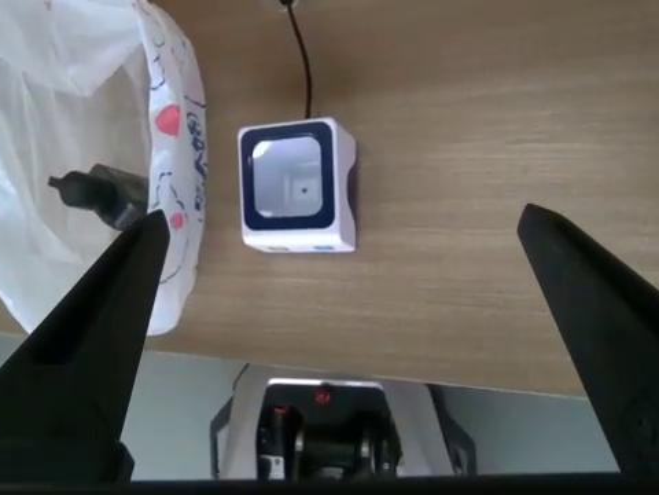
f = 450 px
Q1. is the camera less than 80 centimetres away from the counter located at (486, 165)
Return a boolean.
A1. True

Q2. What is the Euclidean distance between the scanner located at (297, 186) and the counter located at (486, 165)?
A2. The segment joining the scanner located at (297, 186) and the counter located at (486, 165) has a length of 15.9 centimetres.

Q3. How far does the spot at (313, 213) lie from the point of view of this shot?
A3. The distance from the camera to the spot at (313, 213) comes out to 36.4 centimetres.

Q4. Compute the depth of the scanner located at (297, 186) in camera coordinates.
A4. The scanner located at (297, 186) appears at a camera distance of 37.0 centimetres.

